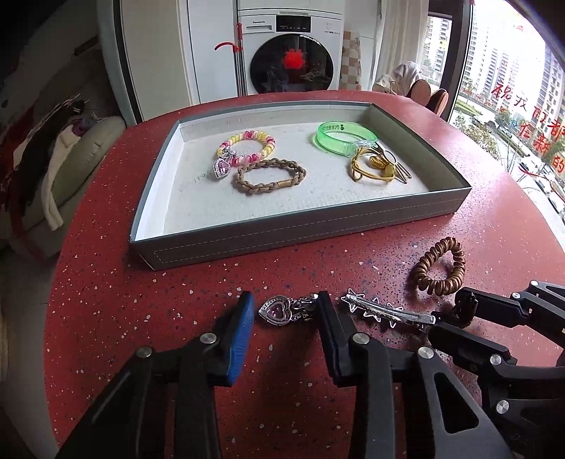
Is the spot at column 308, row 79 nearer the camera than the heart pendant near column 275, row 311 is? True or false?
False
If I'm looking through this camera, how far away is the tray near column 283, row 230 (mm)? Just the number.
136
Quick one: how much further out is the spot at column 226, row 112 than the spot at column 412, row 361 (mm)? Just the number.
183
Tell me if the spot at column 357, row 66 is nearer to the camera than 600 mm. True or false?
False
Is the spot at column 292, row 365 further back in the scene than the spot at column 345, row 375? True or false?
True
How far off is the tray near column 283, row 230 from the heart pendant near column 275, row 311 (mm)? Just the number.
50
